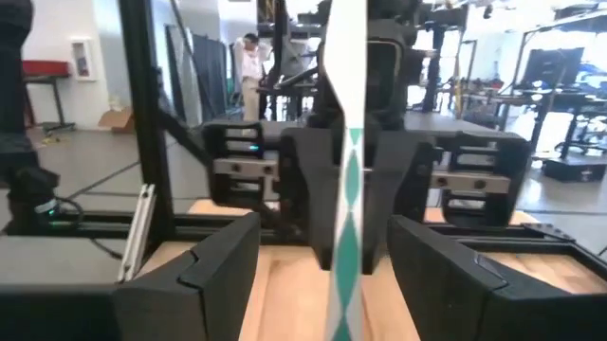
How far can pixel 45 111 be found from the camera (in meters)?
4.658

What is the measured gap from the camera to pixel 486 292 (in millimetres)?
59

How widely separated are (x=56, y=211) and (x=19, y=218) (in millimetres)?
51

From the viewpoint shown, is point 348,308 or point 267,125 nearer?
point 348,308

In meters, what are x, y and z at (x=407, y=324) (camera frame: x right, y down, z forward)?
(0.133, 0.188, 0.380)

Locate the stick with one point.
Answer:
(347,162)

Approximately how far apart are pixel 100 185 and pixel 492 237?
3255mm

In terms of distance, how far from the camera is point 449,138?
0.557ft

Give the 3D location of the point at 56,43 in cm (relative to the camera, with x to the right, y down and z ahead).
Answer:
(-354.1, -189.8, 443.6)

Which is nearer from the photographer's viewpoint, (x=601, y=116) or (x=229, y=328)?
(x=229, y=328)

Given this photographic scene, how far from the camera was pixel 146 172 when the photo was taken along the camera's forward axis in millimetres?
499

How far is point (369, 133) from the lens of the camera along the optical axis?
167 millimetres

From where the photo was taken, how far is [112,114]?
4753mm

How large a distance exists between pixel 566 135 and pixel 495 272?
16.008 ft

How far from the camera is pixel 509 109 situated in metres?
4.051

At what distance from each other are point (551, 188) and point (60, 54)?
6.582 m

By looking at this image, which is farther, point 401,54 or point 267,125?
point 267,125

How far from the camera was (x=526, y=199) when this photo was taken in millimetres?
2941
